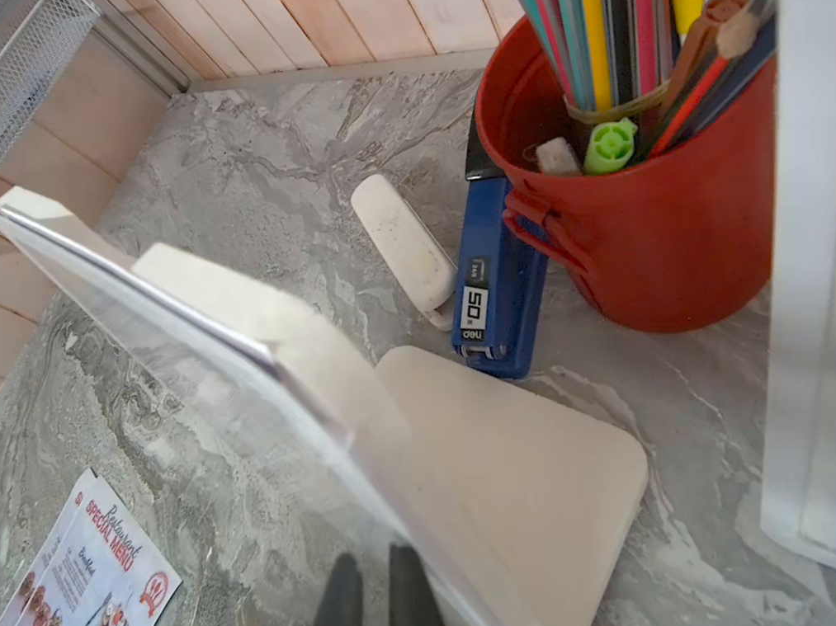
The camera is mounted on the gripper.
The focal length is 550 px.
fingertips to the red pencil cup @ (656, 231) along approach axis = 11.6 centimetres
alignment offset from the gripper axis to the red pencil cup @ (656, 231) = 9.5 centimetres to the right; 1.3 centimetres up
